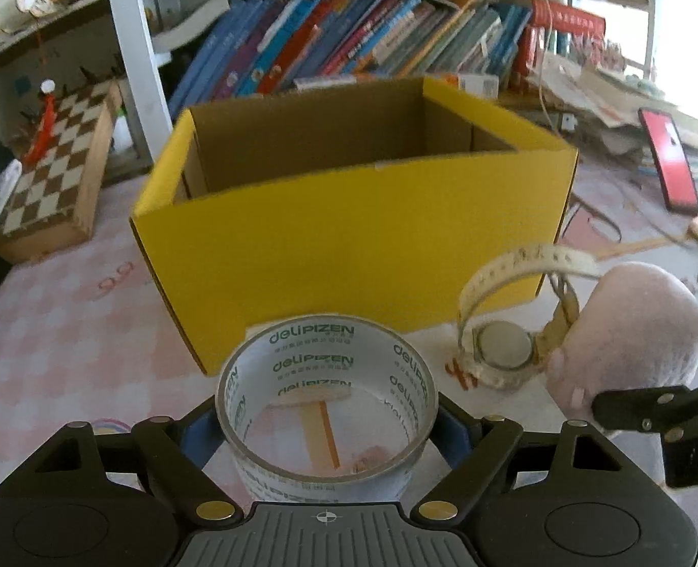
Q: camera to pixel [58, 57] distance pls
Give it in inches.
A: 20.4 inches
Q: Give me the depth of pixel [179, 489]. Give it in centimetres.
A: 6.1 centimetres
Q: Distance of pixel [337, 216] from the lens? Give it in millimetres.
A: 174 millimetres
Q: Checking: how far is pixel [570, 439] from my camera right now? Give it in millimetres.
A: 78 millimetres
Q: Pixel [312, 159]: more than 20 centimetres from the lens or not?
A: Yes
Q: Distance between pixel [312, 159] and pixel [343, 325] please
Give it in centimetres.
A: 25.2 centimetres
